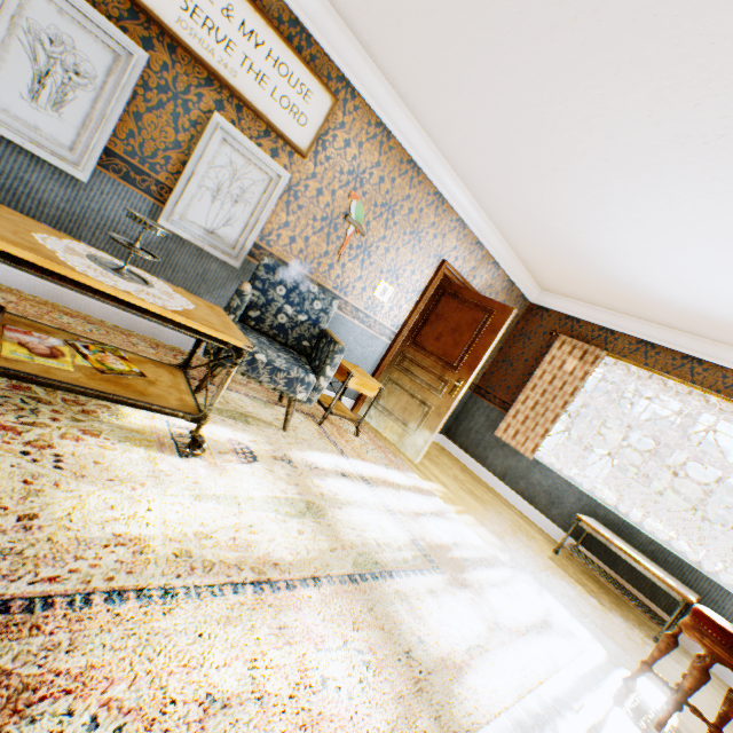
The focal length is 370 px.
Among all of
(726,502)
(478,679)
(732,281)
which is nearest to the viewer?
(478,679)

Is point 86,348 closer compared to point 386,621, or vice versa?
point 386,621

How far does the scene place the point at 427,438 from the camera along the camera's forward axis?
462cm

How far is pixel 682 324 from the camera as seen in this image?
4.57 metres

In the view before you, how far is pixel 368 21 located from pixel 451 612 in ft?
13.9

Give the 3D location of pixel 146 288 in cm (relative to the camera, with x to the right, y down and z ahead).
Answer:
(-110, -39, 182)

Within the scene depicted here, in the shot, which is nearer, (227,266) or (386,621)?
(386,621)

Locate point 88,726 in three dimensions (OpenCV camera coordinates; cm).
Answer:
(-65, 84, 85)

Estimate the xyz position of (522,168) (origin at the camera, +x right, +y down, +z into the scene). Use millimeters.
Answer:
(1497, -1892, 3510)

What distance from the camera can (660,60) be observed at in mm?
1981

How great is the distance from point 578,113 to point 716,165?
3.04 feet

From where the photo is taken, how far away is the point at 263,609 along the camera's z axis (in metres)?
1.40

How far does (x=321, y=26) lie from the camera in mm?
3061

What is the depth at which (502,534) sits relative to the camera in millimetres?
3967

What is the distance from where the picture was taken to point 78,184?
2.70 metres

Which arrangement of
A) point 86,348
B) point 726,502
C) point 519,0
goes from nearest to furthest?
point 86,348 < point 519,0 < point 726,502

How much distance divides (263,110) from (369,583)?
3.56 meters

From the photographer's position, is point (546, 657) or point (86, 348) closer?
point (86, 348)

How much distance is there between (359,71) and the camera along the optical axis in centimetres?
336

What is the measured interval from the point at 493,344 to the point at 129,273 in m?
3.78

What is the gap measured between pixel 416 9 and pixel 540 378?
484cm

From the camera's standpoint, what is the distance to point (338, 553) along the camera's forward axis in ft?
6.48

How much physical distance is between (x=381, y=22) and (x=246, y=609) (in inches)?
153
